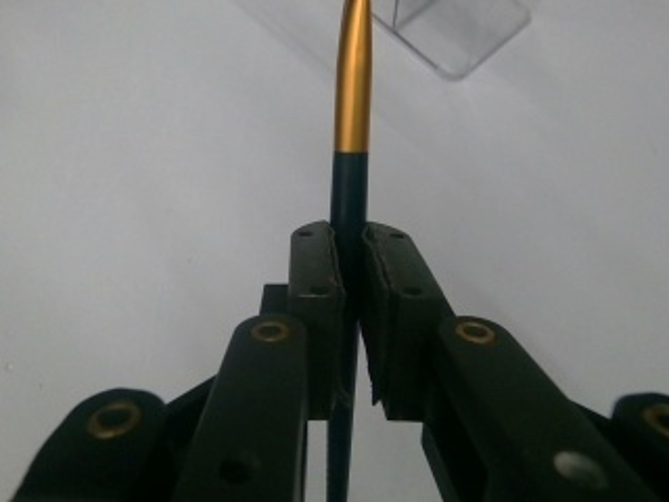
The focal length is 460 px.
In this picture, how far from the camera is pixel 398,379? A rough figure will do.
approximately 8 centimeters
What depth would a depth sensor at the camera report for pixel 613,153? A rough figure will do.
approximately 21 centimeters
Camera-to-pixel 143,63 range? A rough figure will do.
approximately 23 centimeters
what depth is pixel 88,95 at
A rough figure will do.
approximately 23 centimeters
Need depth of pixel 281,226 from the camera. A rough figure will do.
approximately 21 centimeters
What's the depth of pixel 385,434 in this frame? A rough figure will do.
approximately 18 centimeters
